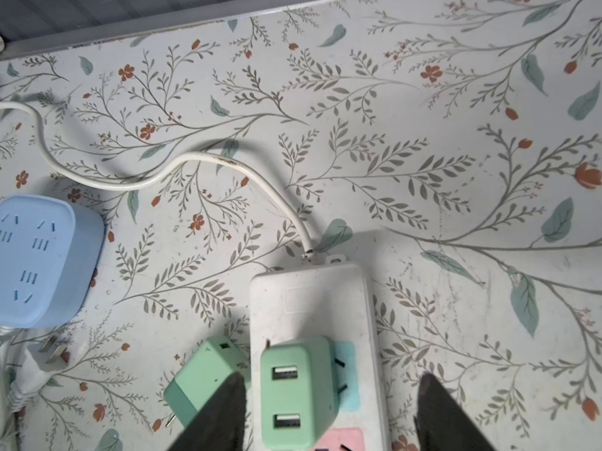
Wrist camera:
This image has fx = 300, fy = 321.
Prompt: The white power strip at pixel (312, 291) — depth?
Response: It's roughly 0.189 m from the lens.

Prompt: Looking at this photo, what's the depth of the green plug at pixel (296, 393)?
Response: Roughly 0.136 m.

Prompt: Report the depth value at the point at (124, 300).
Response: About 0.268 m.

